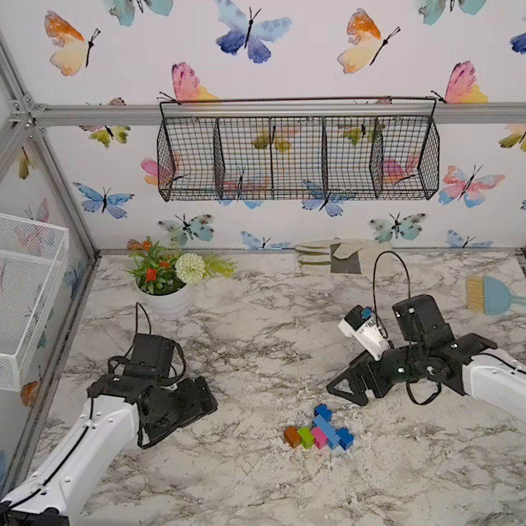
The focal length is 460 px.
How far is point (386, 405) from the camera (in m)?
0.958
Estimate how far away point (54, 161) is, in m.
1.041
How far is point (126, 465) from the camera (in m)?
0.880
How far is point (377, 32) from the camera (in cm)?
85.9
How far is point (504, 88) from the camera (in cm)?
94.3
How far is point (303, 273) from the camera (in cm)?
119.2
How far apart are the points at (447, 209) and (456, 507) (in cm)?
69.6
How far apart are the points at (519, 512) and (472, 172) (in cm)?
73.0
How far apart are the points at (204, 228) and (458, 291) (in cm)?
66.8
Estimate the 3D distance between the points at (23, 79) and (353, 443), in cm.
96.6
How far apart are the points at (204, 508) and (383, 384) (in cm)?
39.5
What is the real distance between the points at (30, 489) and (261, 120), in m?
0.765
